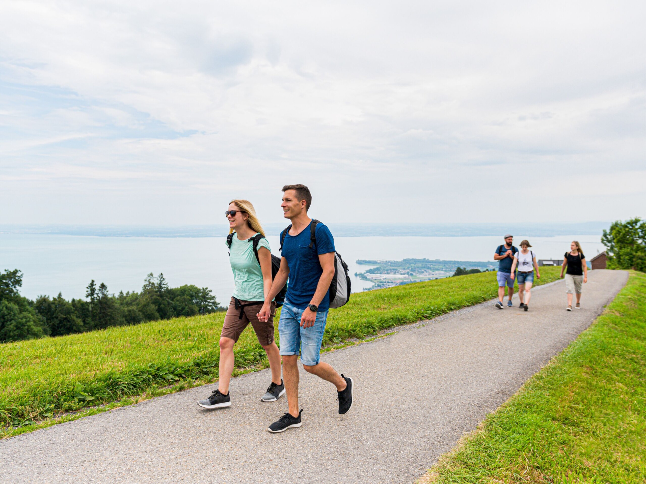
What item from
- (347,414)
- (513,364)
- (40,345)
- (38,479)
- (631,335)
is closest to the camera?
(38,479)

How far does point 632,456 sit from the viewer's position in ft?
12.4

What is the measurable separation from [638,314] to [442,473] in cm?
1198

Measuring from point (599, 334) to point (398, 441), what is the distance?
6718mm

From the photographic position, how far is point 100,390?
15.9 ft

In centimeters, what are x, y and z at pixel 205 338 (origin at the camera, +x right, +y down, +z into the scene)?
(-208, 171, 738)

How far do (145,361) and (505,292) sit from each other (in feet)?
43.2

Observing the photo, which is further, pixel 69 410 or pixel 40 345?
pixel 40 345

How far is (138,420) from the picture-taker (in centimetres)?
416

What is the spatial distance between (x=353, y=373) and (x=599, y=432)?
282 centimetres

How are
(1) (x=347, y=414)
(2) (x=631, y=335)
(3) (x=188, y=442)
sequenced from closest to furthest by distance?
(3) (x=188, y=442) → (1) (x=347, y=414) → (2) (x=631, y=335)

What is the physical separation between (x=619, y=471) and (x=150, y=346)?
20.8 feet

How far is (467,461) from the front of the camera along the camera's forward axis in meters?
3.38

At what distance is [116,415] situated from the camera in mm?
4297

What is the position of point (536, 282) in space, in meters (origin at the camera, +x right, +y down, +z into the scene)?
(9.70, 1.84, 18.89)

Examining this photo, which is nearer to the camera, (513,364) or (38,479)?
(38,479)

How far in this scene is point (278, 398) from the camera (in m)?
4.74

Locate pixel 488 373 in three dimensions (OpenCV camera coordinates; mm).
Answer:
(2319, 1839, 5812)

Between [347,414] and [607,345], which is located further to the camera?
[607,345]

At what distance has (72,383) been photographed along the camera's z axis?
483 centimetres

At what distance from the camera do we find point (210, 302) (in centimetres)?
4728

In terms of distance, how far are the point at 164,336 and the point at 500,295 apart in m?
9.07

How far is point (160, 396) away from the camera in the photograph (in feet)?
15.9
